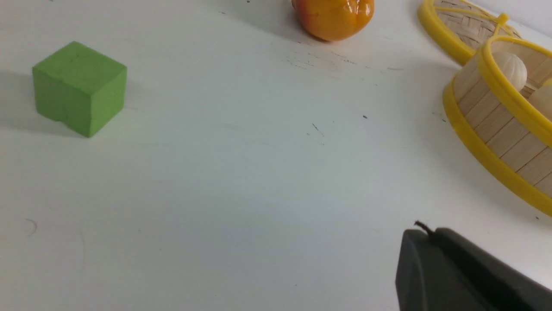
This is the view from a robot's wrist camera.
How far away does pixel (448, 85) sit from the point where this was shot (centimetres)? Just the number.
43.3
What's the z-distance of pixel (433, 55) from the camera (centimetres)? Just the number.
49.7
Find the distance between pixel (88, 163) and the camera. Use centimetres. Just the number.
21.9
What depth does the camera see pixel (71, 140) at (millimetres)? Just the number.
225
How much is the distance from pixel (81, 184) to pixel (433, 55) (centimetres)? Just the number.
44.2
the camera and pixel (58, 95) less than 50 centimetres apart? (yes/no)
Yes.
